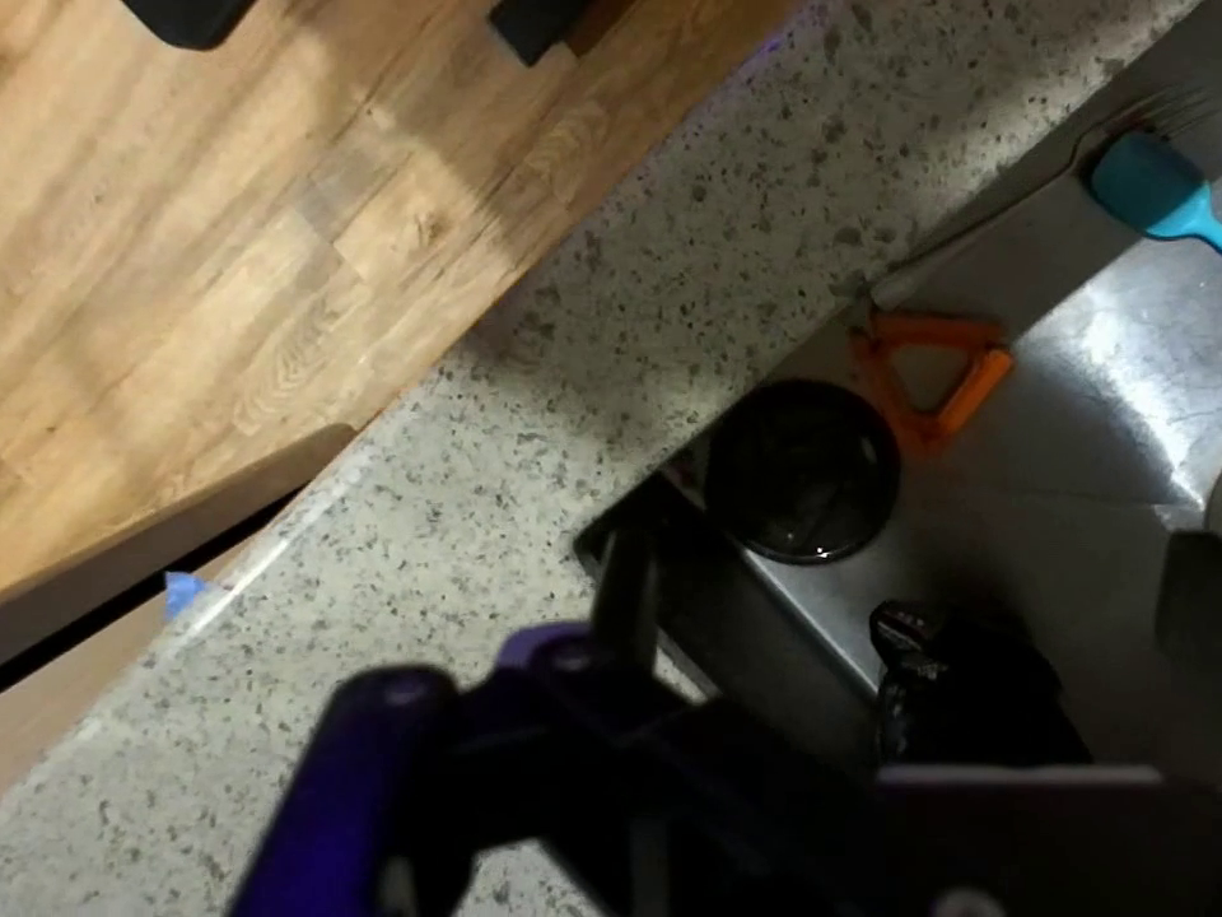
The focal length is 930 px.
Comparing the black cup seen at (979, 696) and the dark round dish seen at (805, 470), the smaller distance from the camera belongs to the black cup.
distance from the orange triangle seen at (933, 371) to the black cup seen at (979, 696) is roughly 0.179 m
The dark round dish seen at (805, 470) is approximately 0.110 m in width.
